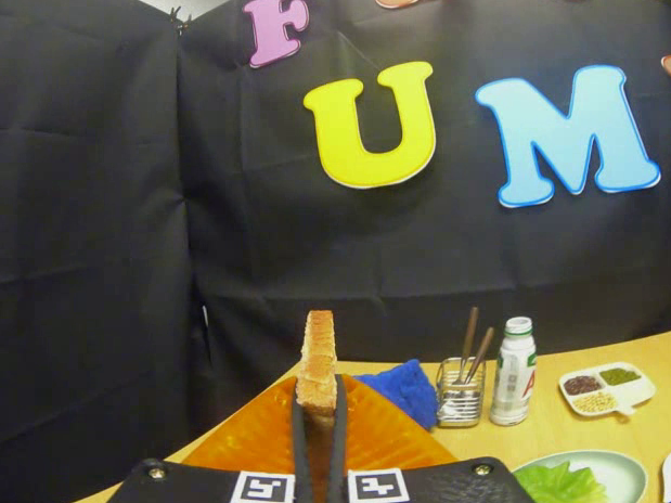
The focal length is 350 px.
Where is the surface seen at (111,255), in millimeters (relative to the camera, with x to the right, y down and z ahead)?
(-551, 16, 751)

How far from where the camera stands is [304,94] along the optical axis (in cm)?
81.0

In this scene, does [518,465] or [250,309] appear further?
[250,309]

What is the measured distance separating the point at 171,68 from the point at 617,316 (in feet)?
4.758

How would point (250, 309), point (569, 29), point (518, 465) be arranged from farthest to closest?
point (250, 309), point (569, 29), point (518, 465)

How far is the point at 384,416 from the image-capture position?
10.6 cm

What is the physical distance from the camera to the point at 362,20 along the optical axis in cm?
72.3

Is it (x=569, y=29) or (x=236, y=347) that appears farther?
(x=236, y=347)

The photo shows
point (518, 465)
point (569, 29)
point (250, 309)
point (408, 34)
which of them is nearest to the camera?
point (518, 465)

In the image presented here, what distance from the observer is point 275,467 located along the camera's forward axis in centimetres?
7.7

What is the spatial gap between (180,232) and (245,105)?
46.2 cm

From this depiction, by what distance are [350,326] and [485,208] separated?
0.423m

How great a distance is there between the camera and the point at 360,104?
75.2cm

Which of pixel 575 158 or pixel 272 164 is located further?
pixel 272 164

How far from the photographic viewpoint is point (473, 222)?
67.2 centimetres

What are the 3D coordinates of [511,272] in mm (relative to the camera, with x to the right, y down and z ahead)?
(349, 51, 646)

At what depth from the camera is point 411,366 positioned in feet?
1.877

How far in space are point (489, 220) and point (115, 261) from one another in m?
0.865

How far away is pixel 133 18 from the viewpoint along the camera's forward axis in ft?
2.427

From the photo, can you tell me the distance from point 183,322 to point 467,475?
1.032 m

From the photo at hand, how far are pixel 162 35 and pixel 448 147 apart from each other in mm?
1009

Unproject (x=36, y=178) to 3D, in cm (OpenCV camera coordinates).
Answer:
(-65.5, -17.6, 55.6)

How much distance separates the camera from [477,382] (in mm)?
485
